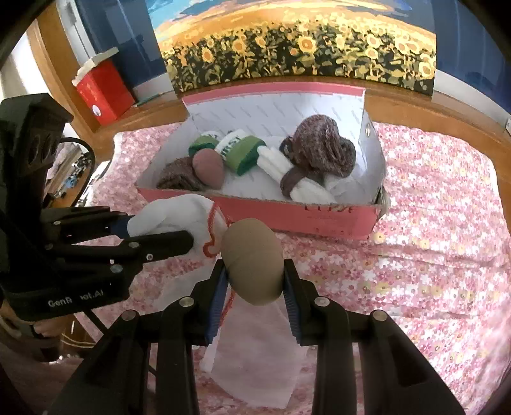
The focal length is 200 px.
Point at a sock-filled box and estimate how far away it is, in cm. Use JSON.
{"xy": [268, 111], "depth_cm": 25.6}
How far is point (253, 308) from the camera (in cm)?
15.7
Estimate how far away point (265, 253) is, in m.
0.105
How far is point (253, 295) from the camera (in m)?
0.100
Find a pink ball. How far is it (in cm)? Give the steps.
Pixel: (208, 163)
Endpoints: (193, 169), (224, 169)
Size in pixels = 224 − 193 = 31 px
Real size ≈ 3.8 cm
Depth = focal length × real size / size in pixels = 200 × 3.8 / 31 = 24.5 cm
